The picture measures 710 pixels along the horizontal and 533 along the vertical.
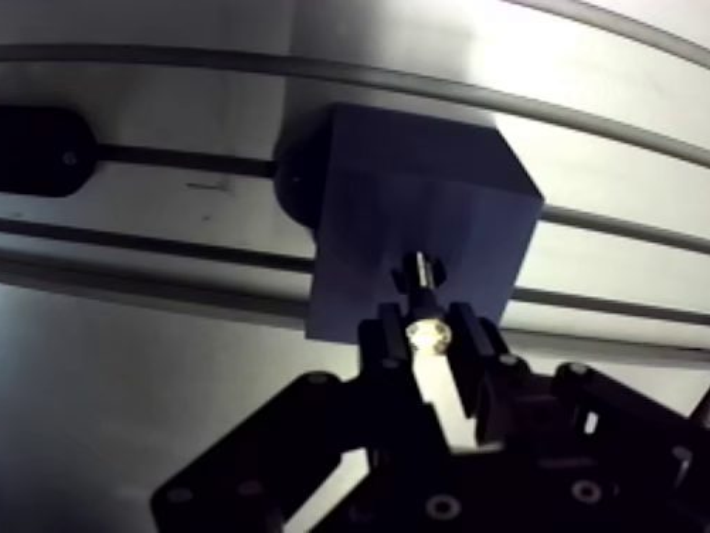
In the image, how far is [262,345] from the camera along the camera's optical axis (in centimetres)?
29.3

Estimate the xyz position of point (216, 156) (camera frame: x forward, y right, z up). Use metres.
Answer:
(0.251, -0.066, 0.053)

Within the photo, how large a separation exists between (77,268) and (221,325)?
91mm

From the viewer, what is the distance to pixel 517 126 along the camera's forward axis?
0.23 meters

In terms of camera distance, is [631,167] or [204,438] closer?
[631,167]

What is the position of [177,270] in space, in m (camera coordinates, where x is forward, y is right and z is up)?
(0.280, -0.094, -0.002)

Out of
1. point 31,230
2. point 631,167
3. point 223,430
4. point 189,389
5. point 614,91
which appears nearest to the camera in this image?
point 614,91

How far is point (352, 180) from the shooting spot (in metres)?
0.17

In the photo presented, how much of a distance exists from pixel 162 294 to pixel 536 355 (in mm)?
213

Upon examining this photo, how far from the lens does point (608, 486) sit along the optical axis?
0.08 m

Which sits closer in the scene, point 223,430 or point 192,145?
point 192,145

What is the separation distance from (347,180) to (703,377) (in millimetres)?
292

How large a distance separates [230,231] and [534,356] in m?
0.18

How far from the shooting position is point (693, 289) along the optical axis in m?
0.29

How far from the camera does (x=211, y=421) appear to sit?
330 millimetres

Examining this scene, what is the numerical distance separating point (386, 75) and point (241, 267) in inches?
4.78

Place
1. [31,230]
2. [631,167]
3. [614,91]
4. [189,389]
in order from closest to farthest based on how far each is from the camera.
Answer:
[614,91] → [631,167] → [31,230] → [189,389]

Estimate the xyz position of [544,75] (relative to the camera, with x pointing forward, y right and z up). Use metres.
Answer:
(0.221, 0.085, 0.084)

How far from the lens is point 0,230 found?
0.870 ft

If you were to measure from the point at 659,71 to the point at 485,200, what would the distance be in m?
0.13

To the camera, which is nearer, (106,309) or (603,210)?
(603,210)

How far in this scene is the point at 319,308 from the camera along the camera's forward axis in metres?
0.20

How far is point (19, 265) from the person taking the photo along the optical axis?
0.28 metres
